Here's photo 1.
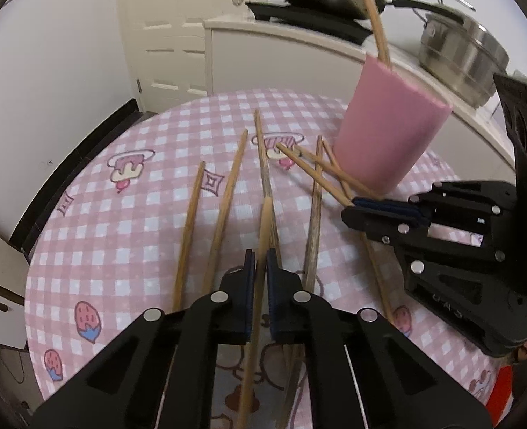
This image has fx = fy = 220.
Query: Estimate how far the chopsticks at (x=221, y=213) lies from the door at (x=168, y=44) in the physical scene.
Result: Roughly 123.8 centimeters.
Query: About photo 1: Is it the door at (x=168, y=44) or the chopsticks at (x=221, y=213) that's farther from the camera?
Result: The door.
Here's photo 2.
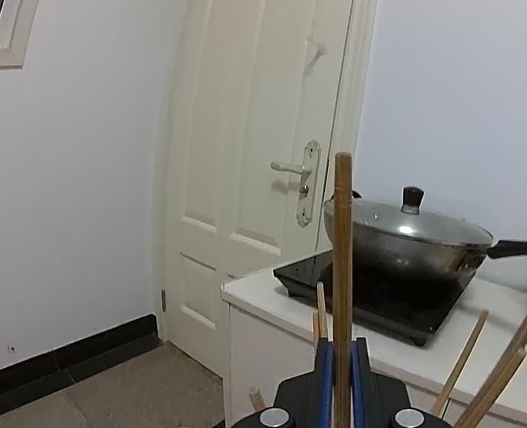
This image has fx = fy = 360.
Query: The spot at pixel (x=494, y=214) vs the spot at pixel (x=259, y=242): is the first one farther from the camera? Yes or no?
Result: No.
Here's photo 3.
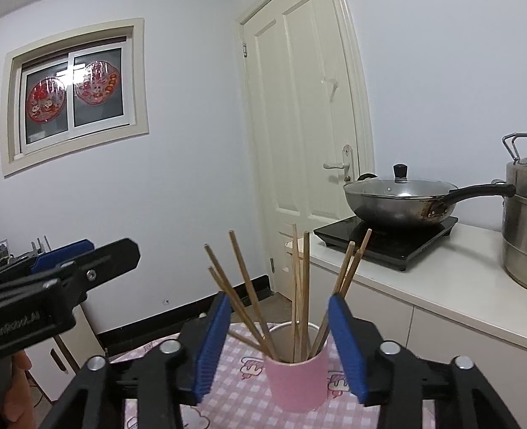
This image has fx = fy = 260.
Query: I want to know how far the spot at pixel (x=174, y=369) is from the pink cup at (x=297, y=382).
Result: Roughly 24.0 centimeters.
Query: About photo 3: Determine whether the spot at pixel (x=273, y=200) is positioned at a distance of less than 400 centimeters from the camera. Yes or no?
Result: Yes.
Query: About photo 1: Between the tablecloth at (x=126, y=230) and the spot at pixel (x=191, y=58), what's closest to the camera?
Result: The tablecloth at (x=126, y=230).
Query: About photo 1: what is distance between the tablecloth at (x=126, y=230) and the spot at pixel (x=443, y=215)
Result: Roughly 22.6 centimeters.
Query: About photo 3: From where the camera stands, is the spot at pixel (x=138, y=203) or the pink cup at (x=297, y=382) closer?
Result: The pink cup at (x=297, y=382).
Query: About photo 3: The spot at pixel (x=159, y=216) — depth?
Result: Roughly 154.6 centimeters.
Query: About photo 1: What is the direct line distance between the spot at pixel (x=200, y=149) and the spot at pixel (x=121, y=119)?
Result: Roughly 154.7 centimeters.
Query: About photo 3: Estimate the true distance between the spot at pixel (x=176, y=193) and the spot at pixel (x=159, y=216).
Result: Roughly 17.6 centimeters.
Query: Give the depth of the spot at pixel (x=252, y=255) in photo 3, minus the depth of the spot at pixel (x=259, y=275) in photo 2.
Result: 123.4 centimeters.
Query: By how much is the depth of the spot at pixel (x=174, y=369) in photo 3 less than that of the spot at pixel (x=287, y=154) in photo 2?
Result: 102.9 centimeters.
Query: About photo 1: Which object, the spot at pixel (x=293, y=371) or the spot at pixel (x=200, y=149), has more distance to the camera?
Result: The spot at pixel (x=200, y=149).
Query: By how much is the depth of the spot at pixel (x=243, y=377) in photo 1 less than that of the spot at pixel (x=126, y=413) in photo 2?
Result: 107.7 centimeters.
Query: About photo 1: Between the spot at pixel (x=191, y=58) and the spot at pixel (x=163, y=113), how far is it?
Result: Roughly 99.3 centimeters.
